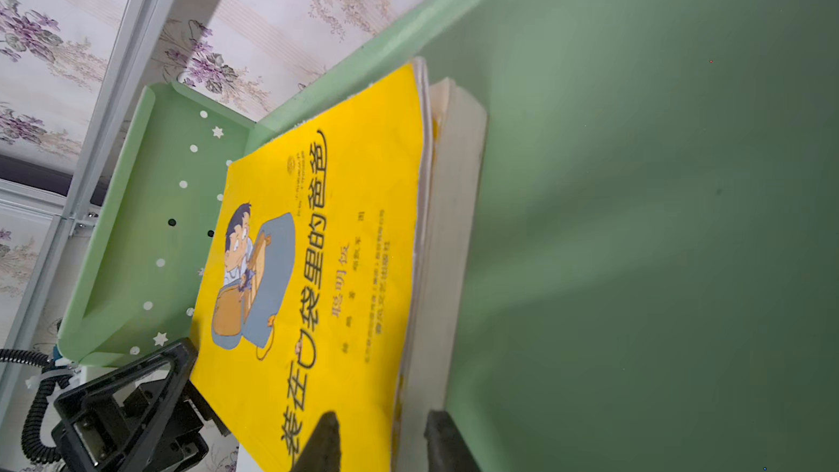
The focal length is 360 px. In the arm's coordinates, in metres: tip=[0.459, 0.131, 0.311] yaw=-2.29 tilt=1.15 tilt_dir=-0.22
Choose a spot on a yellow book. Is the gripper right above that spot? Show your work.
Yellow book: pixel (330, 267)
Going straight down, the gripper lands at: (398, 429)
Gap right in the image: about -0.031 m
Gap up in the image: about 0.052 m
Image right, in the arm's axes = (cos(yaw), sin(yaw)) = (cos(-2.29), sin(-2.29)) = (-0.659, -0.752)
Image up, in the arm's axes = (-sin(yaw), cos(yaw)) = (0.752, -0.659)
Move = gap right * image right + gap up * image up = -0.031 * (-0.659, -0.752) + 0.052 * (0.752, -0.659) = (0.060, -0.011) m
New position = tip + move = (0.459, 0.131) + (0.060, -0.011) = (0.519, 0.120) m
Length of the move = sqrt(0.060^2 + (-0.011)^2) = 0.061 m
Lined up (within 0.02 m)? 0.061 >= 0.02, so no
